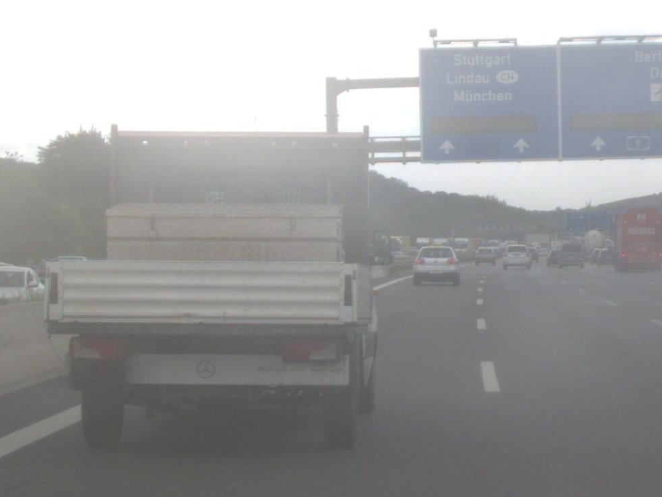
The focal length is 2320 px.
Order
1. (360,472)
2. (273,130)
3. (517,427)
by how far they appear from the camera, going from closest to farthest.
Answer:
(360,472), (273,130), (517,427)

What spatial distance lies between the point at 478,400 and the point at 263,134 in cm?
688

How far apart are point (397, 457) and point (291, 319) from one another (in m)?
3.11

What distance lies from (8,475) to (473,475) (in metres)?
3.11

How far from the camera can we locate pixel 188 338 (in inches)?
546

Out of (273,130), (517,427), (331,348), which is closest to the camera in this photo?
(331,348)

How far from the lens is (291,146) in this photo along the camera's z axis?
656 inches

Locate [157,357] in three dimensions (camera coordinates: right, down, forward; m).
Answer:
(-1.16, 0.72, 15.61)

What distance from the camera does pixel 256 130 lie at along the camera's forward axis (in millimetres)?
16638

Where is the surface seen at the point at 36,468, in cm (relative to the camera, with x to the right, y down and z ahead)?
(-199, 148, 1583)

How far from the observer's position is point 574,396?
23.4m

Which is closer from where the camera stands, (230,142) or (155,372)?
(155,372)

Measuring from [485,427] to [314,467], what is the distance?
508cm

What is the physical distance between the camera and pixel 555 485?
14813 millimetres

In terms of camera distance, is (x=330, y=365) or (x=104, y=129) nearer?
(x=330, y=365)

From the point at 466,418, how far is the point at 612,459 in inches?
139

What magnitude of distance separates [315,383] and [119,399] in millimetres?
1208

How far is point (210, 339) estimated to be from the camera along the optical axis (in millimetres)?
13912

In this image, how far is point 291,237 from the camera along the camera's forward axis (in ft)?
52.0

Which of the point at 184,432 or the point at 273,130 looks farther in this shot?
the point at 273,130

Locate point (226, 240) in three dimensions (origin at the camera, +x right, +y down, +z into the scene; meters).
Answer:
(-0.72, -0.05, 15.93)

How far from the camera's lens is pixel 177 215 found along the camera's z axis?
52.6 ft

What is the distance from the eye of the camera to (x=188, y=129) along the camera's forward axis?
54.6 ft
